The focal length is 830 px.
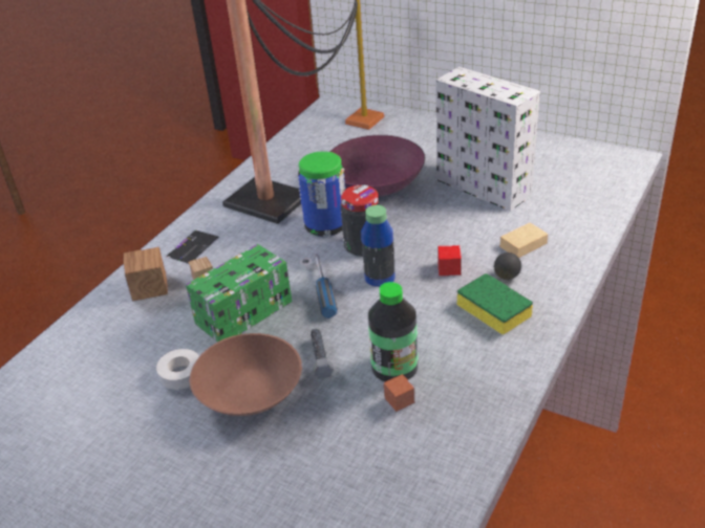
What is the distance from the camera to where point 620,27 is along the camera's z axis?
1452 mm

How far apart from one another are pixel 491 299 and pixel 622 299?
2.216 ft

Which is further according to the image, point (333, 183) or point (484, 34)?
point (484, 34)

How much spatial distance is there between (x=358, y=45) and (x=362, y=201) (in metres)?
0.46

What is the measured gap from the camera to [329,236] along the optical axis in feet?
4.61

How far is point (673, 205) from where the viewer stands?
272.8cm

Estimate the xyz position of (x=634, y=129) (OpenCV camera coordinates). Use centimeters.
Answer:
(51.6, -24.7, 154.6)

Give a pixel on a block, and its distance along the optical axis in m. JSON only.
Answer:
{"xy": [145, 273], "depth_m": 1.277}

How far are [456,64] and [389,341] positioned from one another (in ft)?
2.51

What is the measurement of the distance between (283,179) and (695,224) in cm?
160.8

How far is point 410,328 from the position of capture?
1078 mm

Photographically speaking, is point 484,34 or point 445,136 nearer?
point 445,136

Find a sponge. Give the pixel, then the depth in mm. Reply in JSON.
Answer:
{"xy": [494, 303], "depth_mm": 1199}

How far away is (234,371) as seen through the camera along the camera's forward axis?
45.58 inches

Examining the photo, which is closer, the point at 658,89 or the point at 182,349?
the point at 182,349

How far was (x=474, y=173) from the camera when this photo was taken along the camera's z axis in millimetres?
1447

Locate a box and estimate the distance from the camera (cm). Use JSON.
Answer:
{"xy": [239, 292], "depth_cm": 118.6}

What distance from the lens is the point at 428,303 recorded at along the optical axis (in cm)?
125.4

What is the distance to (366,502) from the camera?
3.201 ft

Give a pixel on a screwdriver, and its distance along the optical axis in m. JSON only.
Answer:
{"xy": [325, 293], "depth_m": 1.249}

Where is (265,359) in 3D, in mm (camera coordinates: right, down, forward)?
(-122, 135, 1163)
